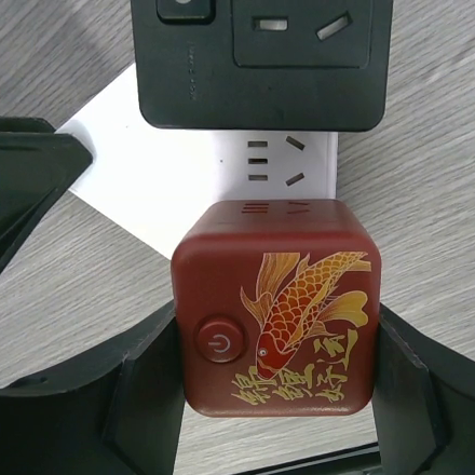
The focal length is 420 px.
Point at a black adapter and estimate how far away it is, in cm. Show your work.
Location: (301, 65)
Edge pixels: (137, 65), (388, 65)
Apparent size = 388 − 137 = 251 px
Physical size ≈ 6.8 cm
Distance from the camera = focal length × physical size ÷ apparent size = 420 × 6.8 ÷ 251 = 11.4 cm
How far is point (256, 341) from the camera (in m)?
0.115
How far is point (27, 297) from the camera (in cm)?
27.4
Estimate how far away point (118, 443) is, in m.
0.079
